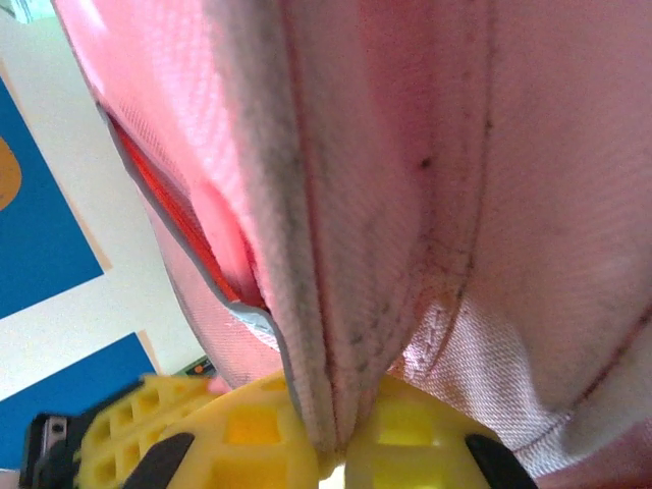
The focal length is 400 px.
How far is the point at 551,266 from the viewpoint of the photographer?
0.251 feet

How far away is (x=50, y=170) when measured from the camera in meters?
0.59

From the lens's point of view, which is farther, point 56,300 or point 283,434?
point 56,300

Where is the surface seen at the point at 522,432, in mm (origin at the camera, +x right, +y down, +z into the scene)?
(44, 42, 87)

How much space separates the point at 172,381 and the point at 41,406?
0.65 meters

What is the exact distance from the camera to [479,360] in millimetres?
90

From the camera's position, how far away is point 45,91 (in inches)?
22.29

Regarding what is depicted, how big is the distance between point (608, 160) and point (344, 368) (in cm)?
5.7

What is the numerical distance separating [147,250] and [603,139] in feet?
2.40

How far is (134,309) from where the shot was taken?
2.353 feet

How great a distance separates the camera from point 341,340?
0.07 metres

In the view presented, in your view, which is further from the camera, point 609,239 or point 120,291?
point 120,291

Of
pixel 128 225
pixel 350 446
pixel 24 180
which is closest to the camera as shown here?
pixel 350 446

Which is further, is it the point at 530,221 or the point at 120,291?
the point at 120,291

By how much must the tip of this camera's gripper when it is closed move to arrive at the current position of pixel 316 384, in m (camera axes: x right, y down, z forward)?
(-0.003, -0.010, -0.026)

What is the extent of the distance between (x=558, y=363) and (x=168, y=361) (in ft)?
2.67

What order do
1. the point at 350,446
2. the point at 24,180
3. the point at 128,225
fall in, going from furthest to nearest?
the point at 128,225 → the point at 24,180 → the point at 350,446

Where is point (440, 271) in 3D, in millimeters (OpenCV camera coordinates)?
(26, 6, 88)

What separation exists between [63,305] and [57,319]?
25mm

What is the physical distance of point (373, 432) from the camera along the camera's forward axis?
7.2 cm

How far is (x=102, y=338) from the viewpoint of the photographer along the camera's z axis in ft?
2.28

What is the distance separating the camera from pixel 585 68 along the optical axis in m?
0.07

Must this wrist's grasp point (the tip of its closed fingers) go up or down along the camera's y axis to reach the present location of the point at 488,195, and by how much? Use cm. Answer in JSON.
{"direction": "up", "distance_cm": 4.4}

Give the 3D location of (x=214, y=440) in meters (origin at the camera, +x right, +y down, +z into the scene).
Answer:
(-0.017, 0.031, 0.062)

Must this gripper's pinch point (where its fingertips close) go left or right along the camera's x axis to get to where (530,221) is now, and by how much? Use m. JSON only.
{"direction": "right", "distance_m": 0.039}

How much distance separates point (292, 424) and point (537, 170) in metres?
0.06

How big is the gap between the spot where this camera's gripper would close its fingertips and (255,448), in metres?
0.04
